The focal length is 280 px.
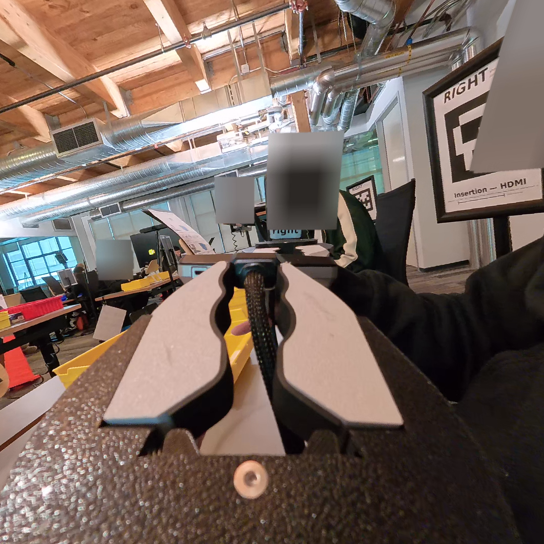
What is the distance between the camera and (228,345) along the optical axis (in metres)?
0.578

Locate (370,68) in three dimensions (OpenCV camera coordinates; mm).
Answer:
(1041, -2165, 3254)

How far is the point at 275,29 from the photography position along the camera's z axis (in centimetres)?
369.7

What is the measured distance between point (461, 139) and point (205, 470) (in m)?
0.801

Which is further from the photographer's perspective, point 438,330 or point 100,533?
point 438,330

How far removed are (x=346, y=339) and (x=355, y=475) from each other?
40mm

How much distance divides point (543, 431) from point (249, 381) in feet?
1.205

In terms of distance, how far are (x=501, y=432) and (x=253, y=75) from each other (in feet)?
15.007

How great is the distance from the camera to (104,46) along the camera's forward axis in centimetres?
318.0

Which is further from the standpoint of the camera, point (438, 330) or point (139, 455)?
point (438, 330)

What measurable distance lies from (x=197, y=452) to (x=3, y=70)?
4870 mm

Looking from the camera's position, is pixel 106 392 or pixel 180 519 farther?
pixel 106 392

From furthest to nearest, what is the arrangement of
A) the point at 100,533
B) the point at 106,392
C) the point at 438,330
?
the point at 438,330
the point at 106,392
the point at 100,533

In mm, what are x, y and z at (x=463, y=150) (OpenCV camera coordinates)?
(413, -255, 655)

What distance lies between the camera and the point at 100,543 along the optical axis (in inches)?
1.45

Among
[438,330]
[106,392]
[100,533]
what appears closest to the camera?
[100,533]

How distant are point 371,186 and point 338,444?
1.972m

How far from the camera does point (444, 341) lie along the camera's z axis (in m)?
0.345

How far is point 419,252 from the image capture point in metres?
3.985

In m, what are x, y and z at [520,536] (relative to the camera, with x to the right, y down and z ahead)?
(0.150, 0.162, 0.166)

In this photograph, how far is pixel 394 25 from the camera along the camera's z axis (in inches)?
139.58

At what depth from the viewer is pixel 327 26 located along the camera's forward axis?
150.24 inches

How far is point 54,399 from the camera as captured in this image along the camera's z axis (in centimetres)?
54.7
